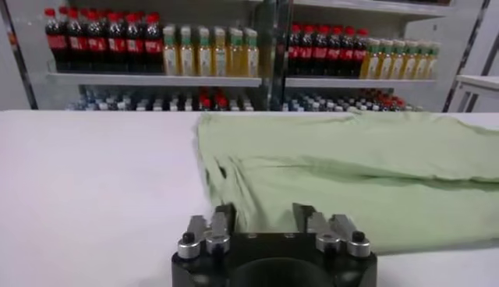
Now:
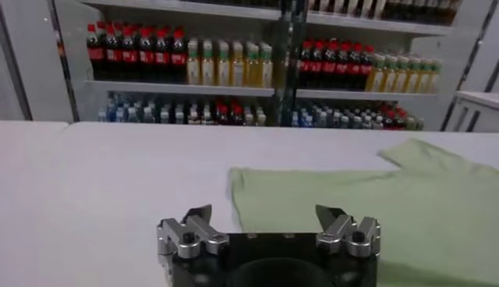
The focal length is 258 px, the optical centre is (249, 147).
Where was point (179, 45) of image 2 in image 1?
[154, 31]
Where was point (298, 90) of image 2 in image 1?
[287, 79]
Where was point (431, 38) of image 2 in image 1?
[427, 21]
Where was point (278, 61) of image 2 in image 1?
[265, 48]
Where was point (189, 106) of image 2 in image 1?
[169, 100]
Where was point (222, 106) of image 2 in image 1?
[205, 99]
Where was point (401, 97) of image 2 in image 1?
[398, 83]
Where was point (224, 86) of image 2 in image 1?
[207, 76]
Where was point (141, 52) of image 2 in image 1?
[110, 39]
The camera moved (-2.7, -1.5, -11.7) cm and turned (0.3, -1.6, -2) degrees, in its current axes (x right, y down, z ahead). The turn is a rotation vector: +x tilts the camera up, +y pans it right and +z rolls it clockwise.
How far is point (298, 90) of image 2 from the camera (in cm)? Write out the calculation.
In image 1: (287, 79)
Lens distortion: small
Corrected for the turn = (287, 79) rotated by (-0.3, 1.6, 2) degrees = (297, 82)
Parallax in y = 82 - 90 = -8 px, too small to triangulate
Depth by eye ≈ 132.0 cm
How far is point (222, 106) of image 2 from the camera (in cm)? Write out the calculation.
In image 1: (205, 99)
Lens distortion: small
Corrected for the turn = (205, 99) rotated by (-0.3, 1.6, 2) degrees = (214, 99)
Parallax in x = 214 - 222 = -8 px, too small to triangulate
Depth by eye ≈ 134.8 cm
